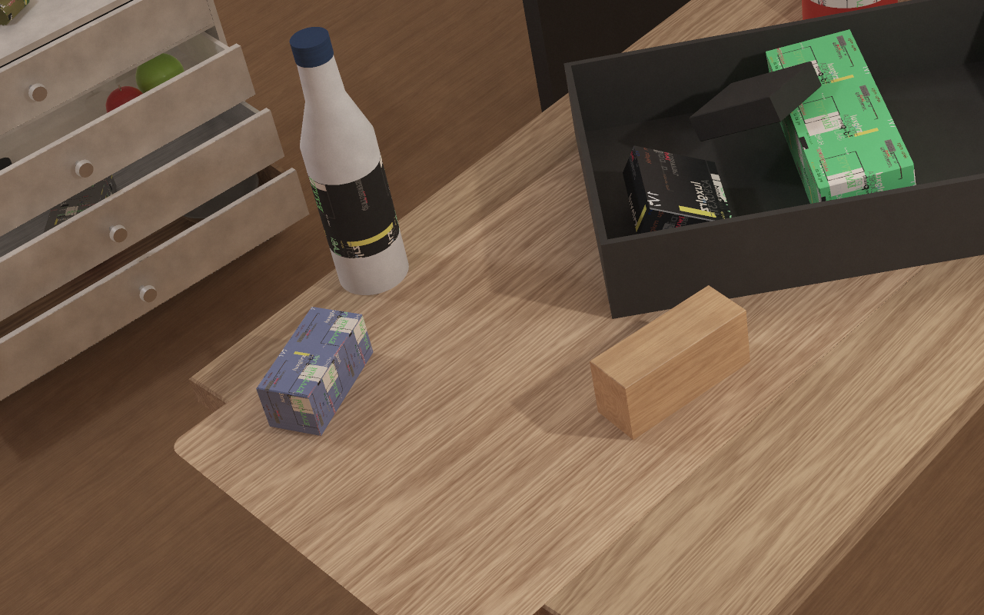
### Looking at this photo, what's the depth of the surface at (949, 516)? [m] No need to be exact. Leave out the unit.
2.2

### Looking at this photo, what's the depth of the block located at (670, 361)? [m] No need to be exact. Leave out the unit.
1.1

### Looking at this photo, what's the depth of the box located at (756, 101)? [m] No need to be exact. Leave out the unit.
1.3

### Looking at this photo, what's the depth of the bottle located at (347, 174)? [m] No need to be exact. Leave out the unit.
1.2

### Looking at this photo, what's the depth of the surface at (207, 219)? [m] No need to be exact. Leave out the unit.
2.6

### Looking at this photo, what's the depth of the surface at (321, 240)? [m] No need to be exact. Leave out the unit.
2.9

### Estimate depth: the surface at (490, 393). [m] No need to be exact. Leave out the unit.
1.2

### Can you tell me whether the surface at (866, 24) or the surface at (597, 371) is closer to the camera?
surface at (597, 371)

